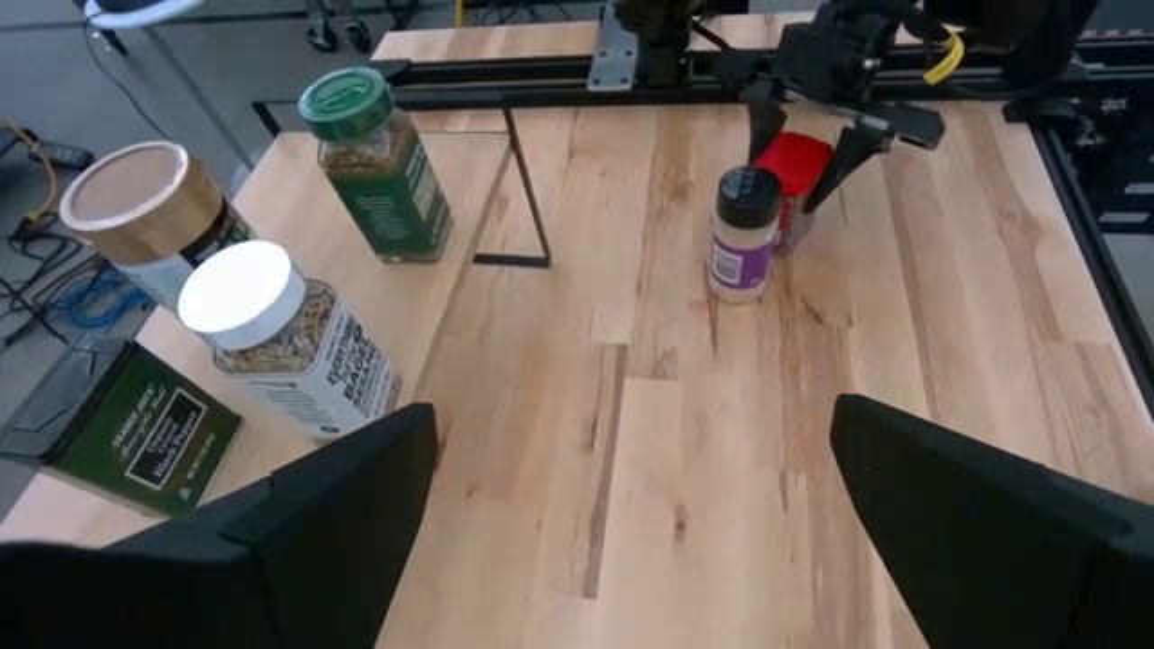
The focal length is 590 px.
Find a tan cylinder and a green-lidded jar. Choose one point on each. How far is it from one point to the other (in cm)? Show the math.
Tan cylinder: at (146, 208), depth ~ 24.9 cm
Green-lidded jar: at (374, 161), depth ~ 29.6 cm
Difference across the image ~ 8.9 cm
Depth difference = 29.6 - 24.9 = 4.7 cm
Straight-line distance = sqrt(difference across the image**2 + depth difference**2) = sqrt(8.9**2 + 4.7**2) = 10.1 cm
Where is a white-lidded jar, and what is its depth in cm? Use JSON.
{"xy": [271, 316], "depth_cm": 21.7}
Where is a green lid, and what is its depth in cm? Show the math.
Position in the image: (347, 100)
Edges: (303, 118), (388, 89)
Size in the image = sqrt((388 - 303)**2 + (118 - 89)**2) = 90 px
Actual size ~ 4.3 cm
Distance = focal length * actual size / size in the image = 590 * 4.3 / 90 = 28.2 cm
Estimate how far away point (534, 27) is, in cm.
77.5
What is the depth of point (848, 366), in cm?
44.7
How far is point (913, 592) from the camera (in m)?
0.09
